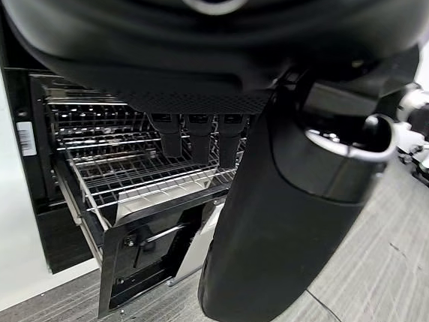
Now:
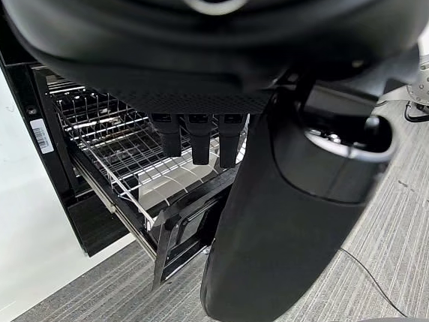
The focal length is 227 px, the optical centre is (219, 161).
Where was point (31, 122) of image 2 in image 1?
[18, 124]
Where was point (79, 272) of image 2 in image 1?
[39, 290]
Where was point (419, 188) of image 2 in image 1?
[411, 253]
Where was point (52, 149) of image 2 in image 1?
[34, 153]
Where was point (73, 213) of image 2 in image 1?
[43, 222]
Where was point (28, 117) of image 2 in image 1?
[16, 118]
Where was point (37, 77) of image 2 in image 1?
[34, 83]
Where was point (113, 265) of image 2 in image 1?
[76, 287]
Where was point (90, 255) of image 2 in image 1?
[54, 272]
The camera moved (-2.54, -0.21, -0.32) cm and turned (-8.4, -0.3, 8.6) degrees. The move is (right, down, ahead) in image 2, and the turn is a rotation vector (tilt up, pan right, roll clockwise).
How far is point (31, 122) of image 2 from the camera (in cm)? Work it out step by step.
Same point in image 1: (18, 124)
Lens distortion: small
Without the rotation = (18, 124) rotated by (8.4, 0.3, -8.6) degrees = (9, 121)
Parallax in x = 9 - 31 = -22 px
Pixels from centre = 9 - 219 = -210 px
Depth = (focal length × move right - pixels from centre × move ahead) / parallax = (227 × (-2.54) - (-210) × (-0.32)) / (-22) = (-576.58 - 67.2) / (-22) = -643.78 / (-22) = 29.3 cm
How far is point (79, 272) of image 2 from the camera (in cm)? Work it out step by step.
Same point in image 1: (39, 290)
Lens distortion: small
Without the rotation = (39, 290) rotated by (8.4, 0.3, -8.6) degrees = (71, 271)
Parallax in x = 71 - 79 = -8 px, too small to triangulate
Depth by eye ≈ 62.7 cm
